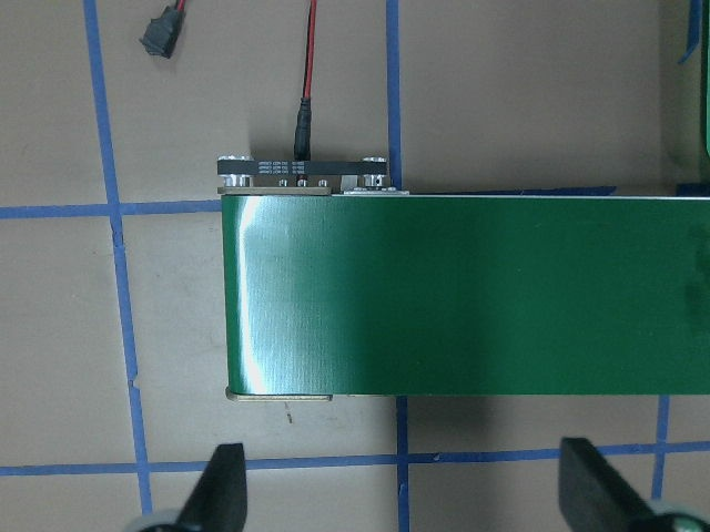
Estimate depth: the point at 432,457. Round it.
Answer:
Approximately 0.48 meters.
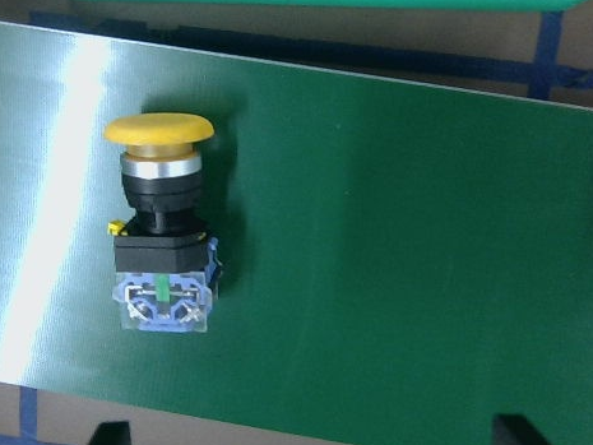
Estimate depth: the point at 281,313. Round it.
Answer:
Approximately 0.24 meters.
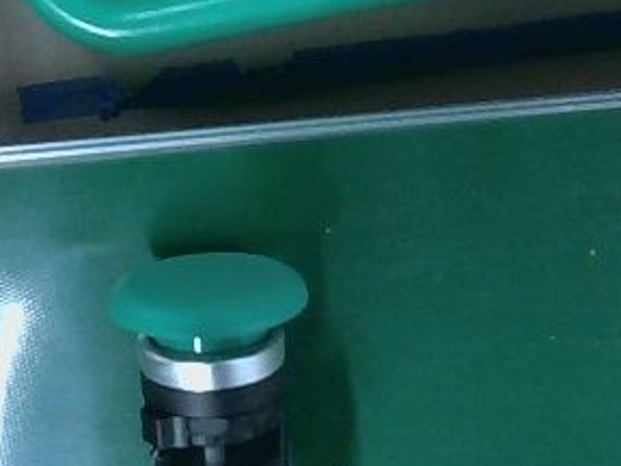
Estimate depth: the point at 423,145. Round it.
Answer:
Approximately 0.18 meters.
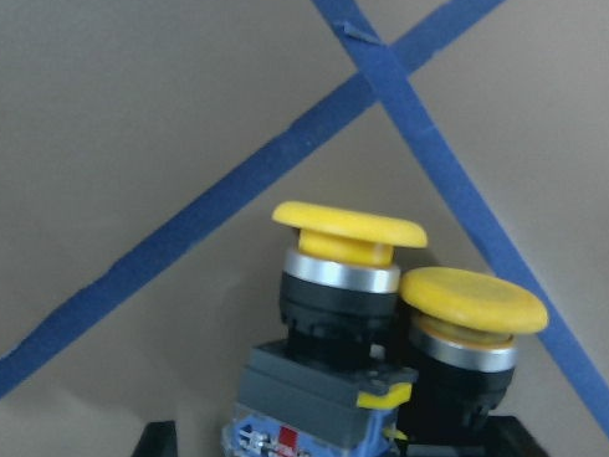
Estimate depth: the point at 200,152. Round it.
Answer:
Approximately 0.16 meters.
